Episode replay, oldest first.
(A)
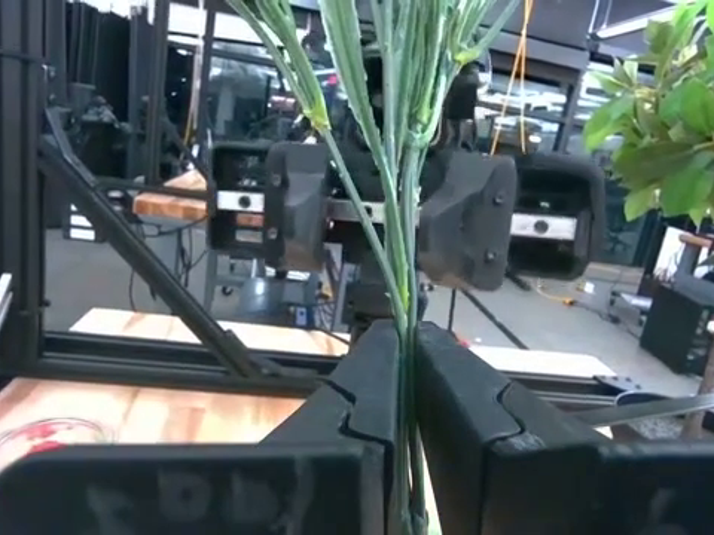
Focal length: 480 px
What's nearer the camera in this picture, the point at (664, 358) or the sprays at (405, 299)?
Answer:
The sprays at (405, 299).
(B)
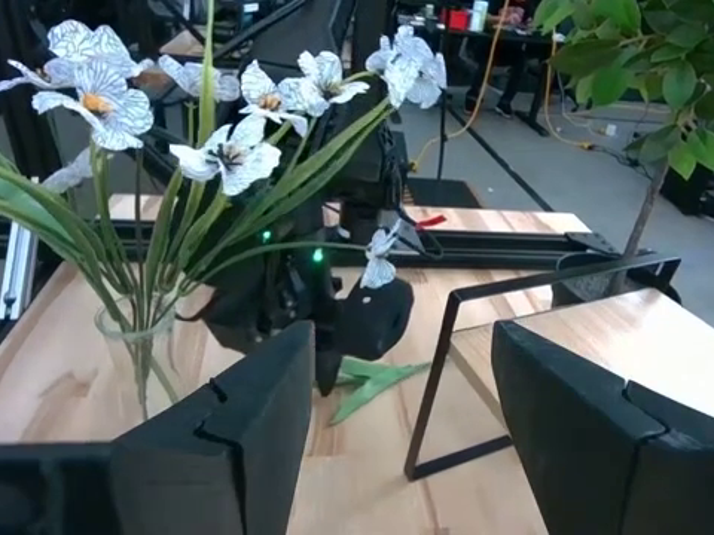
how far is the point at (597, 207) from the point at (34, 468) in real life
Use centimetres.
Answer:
331.1 cm.
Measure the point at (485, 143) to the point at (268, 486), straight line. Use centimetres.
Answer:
392.5 cm.
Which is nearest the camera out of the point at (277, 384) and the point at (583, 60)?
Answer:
The point at (277, 384).
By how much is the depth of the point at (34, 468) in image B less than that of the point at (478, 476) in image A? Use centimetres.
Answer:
3.1 cm.
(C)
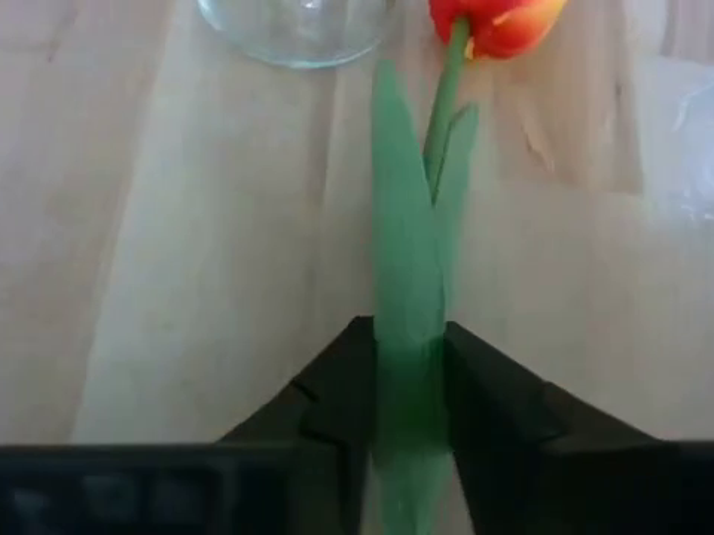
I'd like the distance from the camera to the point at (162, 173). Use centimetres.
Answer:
10.8 cm.
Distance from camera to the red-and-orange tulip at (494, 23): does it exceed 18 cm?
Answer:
No.
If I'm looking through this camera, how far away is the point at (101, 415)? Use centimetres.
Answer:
9.5 cm.
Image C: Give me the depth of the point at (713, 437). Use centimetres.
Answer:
10.6 cm.
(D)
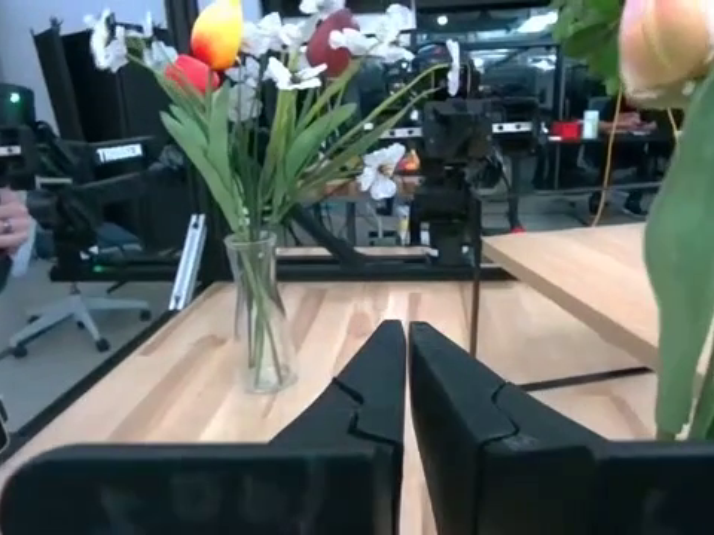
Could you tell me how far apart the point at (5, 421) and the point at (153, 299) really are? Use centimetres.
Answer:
31.3 cm.
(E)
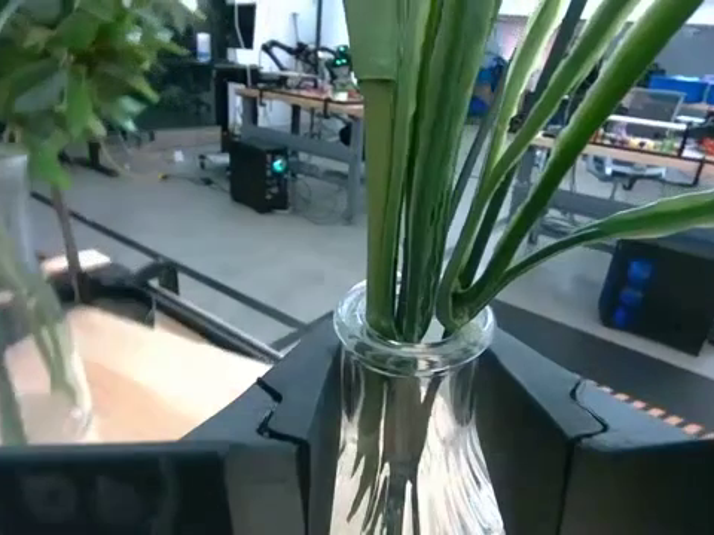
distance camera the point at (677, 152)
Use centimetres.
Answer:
244.1 cm.
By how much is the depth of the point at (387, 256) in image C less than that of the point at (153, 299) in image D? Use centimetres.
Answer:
58.5 cm.
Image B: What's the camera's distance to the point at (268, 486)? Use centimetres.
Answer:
7.1 cm.
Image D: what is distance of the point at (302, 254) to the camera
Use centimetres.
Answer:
80.6 cm.
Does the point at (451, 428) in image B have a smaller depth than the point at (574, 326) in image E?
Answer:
Yes.
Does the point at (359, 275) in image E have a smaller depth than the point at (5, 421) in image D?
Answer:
No.
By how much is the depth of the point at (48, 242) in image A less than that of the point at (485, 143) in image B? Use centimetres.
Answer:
327.0 cm.
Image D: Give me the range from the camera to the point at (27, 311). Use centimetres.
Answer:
286.4 cm.
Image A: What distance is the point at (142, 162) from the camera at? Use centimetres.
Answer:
171.2 cm.
